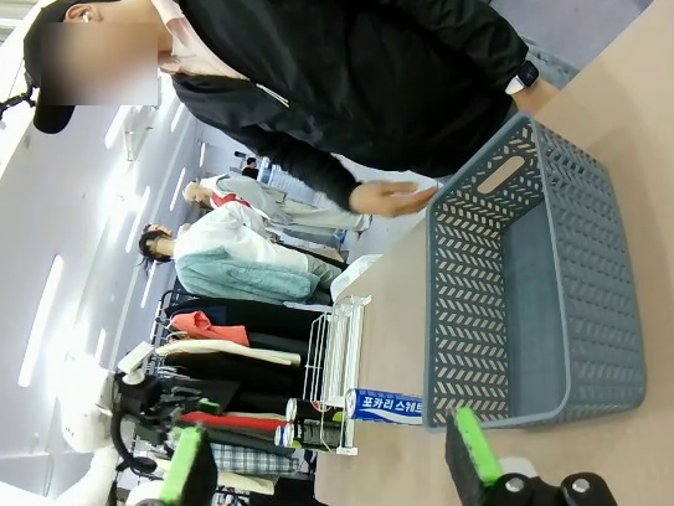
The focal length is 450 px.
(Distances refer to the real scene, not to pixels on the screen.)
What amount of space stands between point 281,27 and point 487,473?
0.589 m

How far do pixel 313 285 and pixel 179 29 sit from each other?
1320 mm

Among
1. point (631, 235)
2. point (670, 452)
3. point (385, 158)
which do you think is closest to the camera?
point (670, 452)

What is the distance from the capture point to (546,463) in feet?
1.407

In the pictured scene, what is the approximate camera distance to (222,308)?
1.801 m

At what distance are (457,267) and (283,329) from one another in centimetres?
134.6

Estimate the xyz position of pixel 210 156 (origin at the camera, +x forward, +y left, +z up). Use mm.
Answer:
(5122, 1500, 1149)

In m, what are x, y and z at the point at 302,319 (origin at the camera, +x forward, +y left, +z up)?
(1.830, 0.143, -0.272)

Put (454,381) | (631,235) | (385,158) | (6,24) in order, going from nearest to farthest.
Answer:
(631,235) < (454,381) < (385,158) < (6,24)

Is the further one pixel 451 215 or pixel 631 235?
pixel 451 215

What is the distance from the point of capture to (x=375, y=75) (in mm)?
615

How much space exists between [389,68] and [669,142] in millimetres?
393

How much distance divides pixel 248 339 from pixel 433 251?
136.3 centimetres

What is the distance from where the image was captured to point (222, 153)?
201.22 inches

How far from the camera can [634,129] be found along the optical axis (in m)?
0.420

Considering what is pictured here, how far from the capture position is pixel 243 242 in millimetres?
1796

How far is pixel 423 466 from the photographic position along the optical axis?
2.187ft

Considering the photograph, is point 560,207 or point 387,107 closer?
point 560,207

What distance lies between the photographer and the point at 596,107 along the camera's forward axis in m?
0.489

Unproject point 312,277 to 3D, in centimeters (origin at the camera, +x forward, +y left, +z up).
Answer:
(180.3, 10.0, -9.7)

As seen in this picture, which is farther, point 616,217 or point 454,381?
point 454,381

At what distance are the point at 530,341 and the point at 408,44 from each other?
0.442 meters

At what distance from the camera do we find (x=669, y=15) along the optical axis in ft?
1.206
